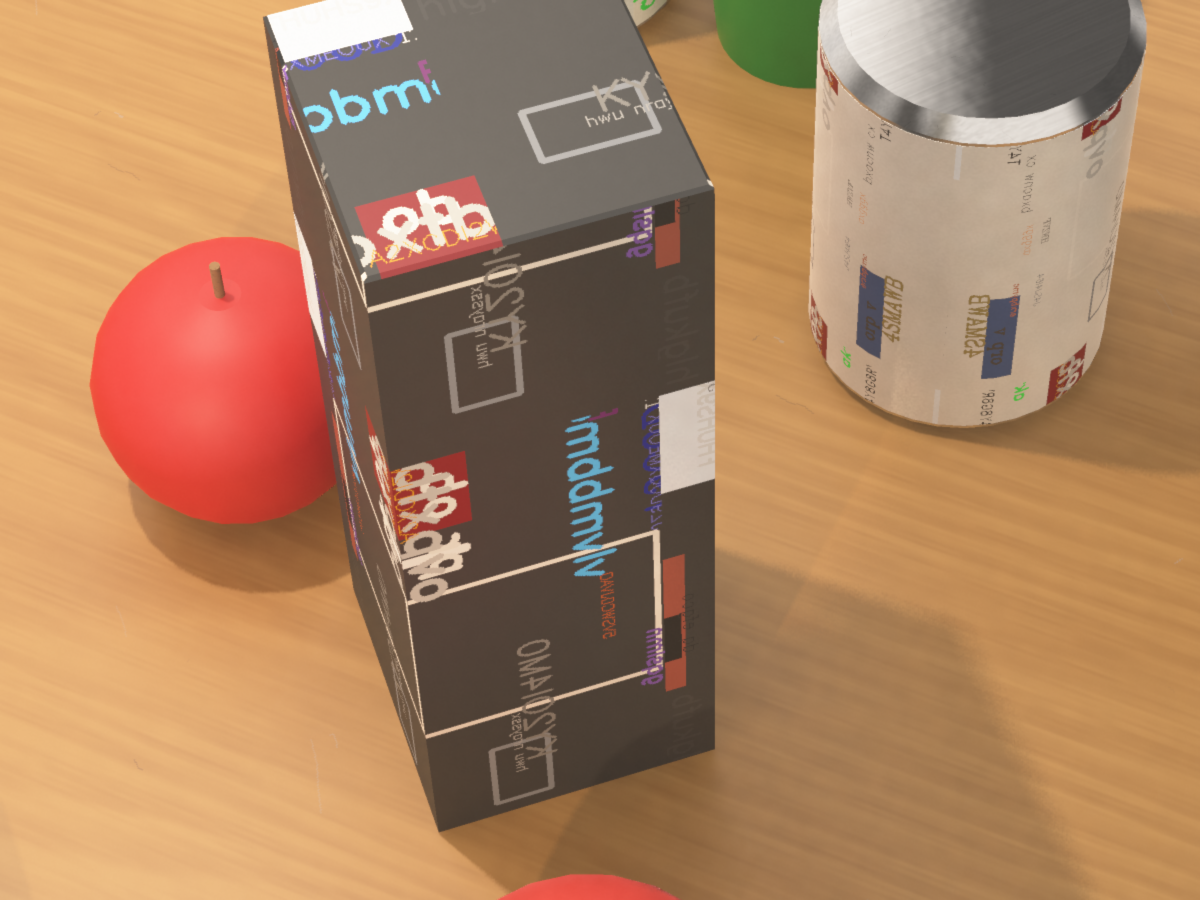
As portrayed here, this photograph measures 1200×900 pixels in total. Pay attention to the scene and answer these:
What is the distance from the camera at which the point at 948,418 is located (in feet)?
2.561

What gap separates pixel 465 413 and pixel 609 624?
0.291 ft

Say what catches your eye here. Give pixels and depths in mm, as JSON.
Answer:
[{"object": "box", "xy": [512, 380], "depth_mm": 604}]

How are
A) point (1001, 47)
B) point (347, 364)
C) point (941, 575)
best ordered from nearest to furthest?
point (347, 364)
point (1001, 47)
point (941, 575)

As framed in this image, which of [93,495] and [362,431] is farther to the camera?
[93,495]

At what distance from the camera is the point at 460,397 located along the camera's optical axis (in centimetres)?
60.3

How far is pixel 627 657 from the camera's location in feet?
2.268

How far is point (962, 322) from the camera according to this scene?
75.1 cm

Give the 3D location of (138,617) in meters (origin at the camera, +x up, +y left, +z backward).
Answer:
(-0.040, 0.110, -0.761)

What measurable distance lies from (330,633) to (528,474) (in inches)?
5.61

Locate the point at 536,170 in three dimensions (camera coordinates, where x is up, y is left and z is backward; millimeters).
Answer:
(51, 12, -584)

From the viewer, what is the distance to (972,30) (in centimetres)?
71.8

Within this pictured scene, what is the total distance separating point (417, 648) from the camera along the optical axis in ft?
2.174

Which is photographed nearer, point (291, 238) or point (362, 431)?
point (362, 431)

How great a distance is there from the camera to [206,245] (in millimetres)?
754

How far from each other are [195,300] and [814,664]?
16.7 centimetres

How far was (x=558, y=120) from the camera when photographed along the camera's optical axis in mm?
591

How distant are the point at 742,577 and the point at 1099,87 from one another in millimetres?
146
